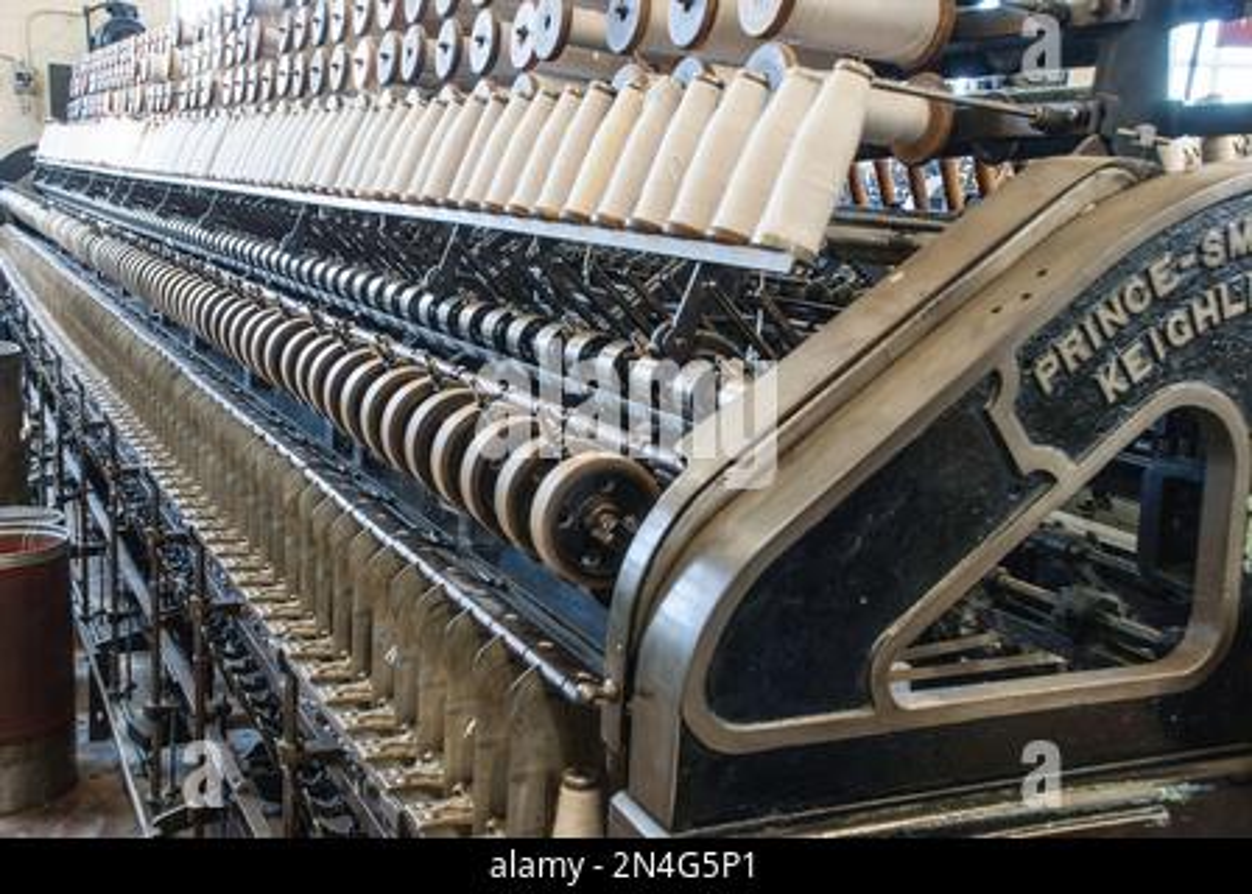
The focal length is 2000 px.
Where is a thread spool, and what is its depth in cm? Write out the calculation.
Pixel: (817, 163)
Edge pixels: (783, 250), (859, 65)
Apparent span = √((859 − 783)² + (250 − 65)²) = 200 px
Real span ≈ 24.8 cm
Depth = focal length × real span ÷ apparent span = 2000 × 24.8 ÷ 200 = 248.0 cm
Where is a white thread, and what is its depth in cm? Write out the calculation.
Pixel: (719, 155)
Edge pixels: (683, 230), (755, 76)
Apparent span = √((755 − 683)² + (230 − 76)²) = 170 px
Real span ≈ 22.4 cm
Depth = focal length × real span ÷ apparent span = 2000 × 22.4 ÷ 170 = 263.5 cm
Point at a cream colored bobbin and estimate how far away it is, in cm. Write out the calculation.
Pixel: (764, 157)
Edge pixels: (725, 241), (806, 71)
Apparent span = √((806 − 725)² + (241 − 71)²) = 188 px
Real span ≈ 24.0 cm
Depth = focal length × real span ÷ apparent span = 2000 × 24.0 ÷ 188 = 255.3 cm
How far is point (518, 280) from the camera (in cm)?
373.8
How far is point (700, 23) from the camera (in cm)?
288.6
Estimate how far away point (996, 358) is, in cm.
241.3
